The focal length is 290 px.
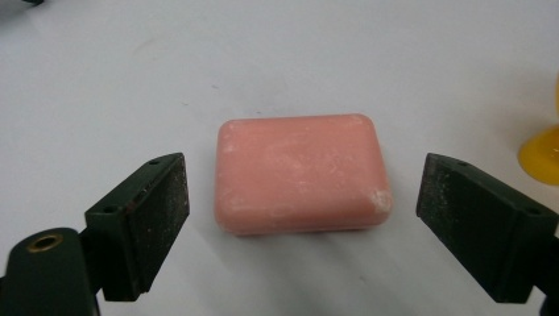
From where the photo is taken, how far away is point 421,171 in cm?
15.5

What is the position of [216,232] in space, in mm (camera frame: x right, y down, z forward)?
(-30, 37, 142)

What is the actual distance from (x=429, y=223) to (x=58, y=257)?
0.099 metres

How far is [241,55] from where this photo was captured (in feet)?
0.666

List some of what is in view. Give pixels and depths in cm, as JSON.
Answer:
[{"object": "pink soap", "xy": [299, 173], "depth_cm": 12.5}]

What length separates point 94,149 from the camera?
0.547 ft

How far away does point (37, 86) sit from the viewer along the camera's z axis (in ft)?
0.632

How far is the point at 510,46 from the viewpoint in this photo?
202 mm

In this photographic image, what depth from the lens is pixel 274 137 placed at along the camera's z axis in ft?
0.439

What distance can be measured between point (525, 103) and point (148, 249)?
0.222 metres

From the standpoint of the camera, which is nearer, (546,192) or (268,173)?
(268,173)

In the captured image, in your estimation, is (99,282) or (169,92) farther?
(169,92)

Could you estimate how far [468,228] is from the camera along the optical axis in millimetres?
77

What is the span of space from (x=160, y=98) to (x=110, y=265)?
0.141 metres

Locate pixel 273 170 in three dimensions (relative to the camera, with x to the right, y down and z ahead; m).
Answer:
(-0.002, 0.005, 0.125)

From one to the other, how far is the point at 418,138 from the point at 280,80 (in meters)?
0.093

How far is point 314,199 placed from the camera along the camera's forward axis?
0.119 meters

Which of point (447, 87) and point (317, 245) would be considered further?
point (447, 87)
